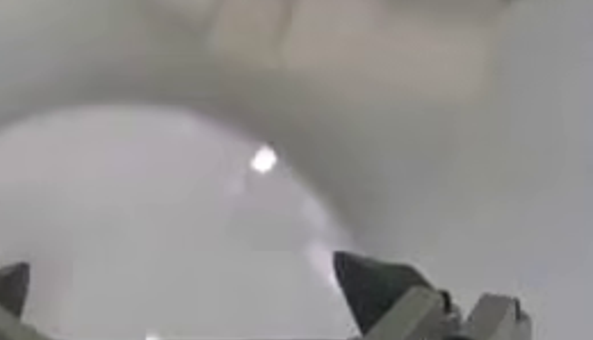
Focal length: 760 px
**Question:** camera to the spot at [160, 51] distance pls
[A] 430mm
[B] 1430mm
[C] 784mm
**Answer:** [A] 430mm

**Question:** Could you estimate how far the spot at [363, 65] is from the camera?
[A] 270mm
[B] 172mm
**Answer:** [A] 270mm

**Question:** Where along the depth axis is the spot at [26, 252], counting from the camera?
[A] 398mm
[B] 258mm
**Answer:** [A] 398mm

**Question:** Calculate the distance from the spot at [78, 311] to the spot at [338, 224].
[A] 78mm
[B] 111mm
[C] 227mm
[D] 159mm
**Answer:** [D] 159mm

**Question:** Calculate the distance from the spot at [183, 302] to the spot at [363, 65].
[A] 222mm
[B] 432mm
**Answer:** [A] 222mm

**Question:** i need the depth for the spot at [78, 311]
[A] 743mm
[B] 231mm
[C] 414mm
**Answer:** [C] 414mm

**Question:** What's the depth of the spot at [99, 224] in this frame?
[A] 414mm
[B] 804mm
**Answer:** [A] 414mm

